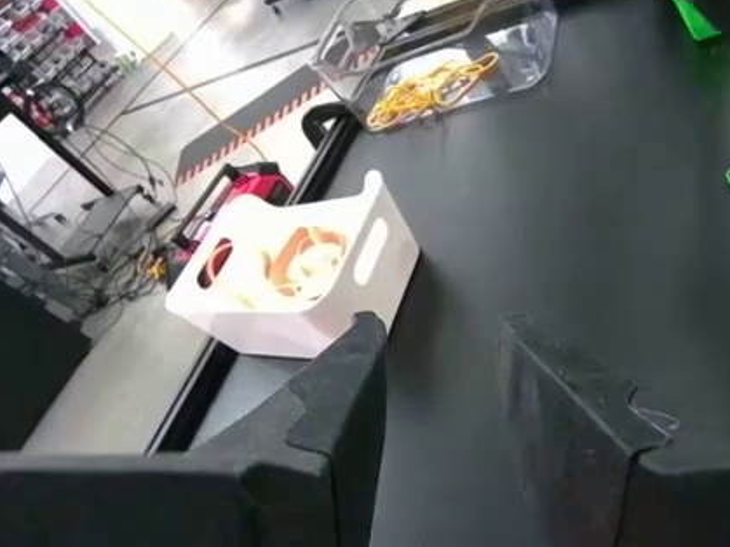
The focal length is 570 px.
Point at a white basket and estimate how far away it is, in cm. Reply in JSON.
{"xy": [284, 330], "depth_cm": 42.9}
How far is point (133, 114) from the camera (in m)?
5.014
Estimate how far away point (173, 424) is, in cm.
48.7
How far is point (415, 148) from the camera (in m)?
0.607
